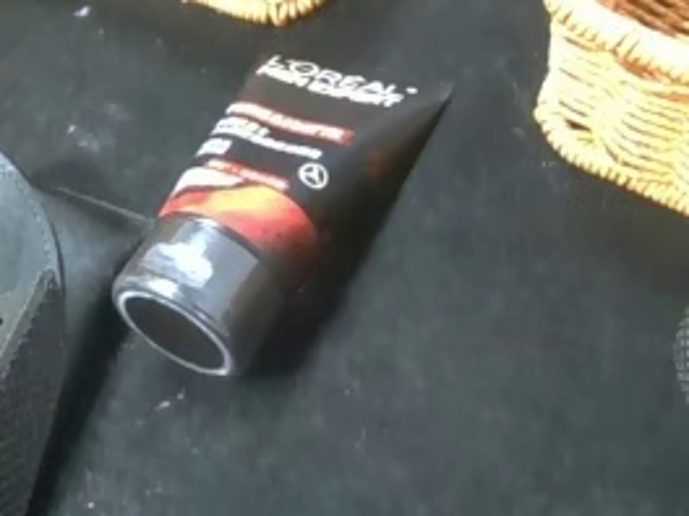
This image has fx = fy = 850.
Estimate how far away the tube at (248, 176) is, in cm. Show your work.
True span ≈ 5.3 cm
Opposite edges: (204, 143), (331, 238)
Span in pixels = √((331 − 204)² + (238 − 143)²) = 159 px
Depth = focal length × true span ÷ span in pixels = 850 × 5.3 ÷ 159 = 28.3 cm
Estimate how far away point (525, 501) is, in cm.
24.9
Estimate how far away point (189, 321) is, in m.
0.253
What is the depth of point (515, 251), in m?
0.275
